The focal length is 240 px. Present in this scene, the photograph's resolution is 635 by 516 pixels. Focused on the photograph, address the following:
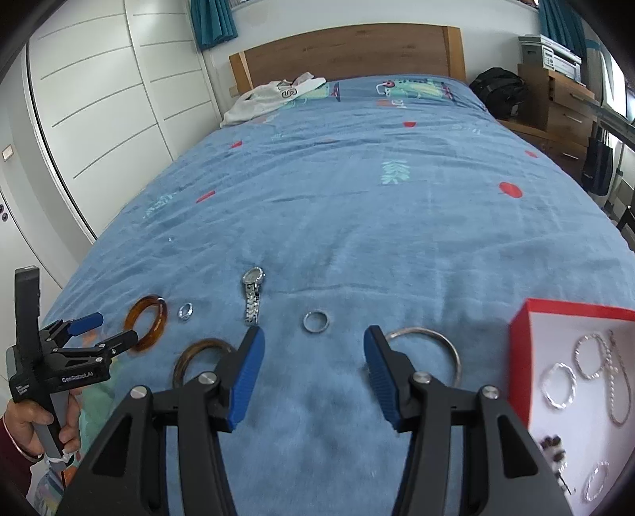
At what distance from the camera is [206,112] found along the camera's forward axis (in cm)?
144.6

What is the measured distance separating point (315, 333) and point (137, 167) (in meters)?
1.371

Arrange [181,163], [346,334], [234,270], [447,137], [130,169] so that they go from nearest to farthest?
[346,334] < [234,270] < [447,137] < [181,163] < [130,169]

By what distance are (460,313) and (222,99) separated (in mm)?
2107

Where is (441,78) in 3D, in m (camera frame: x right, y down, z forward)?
(0.680, -1.003, 0.867)

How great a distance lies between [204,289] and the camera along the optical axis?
0.830ft

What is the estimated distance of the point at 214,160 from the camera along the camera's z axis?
622 millimetres

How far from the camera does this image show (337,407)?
0.147 meters

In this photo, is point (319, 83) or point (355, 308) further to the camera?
point (319, 83)

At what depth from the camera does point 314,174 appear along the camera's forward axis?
39.6cm

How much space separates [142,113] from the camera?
2.961ft

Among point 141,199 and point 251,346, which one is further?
point 141,199

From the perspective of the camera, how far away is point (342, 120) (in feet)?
2.140

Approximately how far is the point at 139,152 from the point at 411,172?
1.356 meters

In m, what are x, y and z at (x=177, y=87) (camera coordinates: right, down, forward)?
(-0.912, -1.203, 1.106)

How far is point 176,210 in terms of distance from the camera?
1.416ft

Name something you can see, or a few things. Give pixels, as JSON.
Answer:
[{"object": "silver hoop", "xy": [444, 341]}, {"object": "small ring", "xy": [316, 320]}, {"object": "wooden headboard", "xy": [349, 52]}, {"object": "brown bangle", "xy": [190, 357]}]
